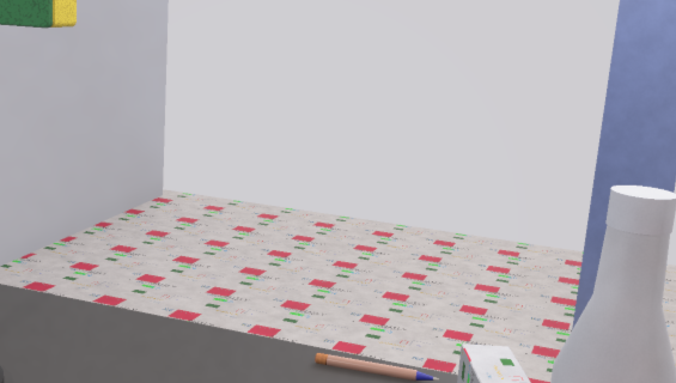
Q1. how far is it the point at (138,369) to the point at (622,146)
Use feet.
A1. 5.7

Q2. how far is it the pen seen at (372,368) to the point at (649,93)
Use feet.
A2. 5.4

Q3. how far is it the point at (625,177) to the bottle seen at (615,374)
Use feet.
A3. 6.3

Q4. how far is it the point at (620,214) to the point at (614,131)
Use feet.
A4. 6.3

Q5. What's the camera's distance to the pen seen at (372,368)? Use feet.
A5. 2.6

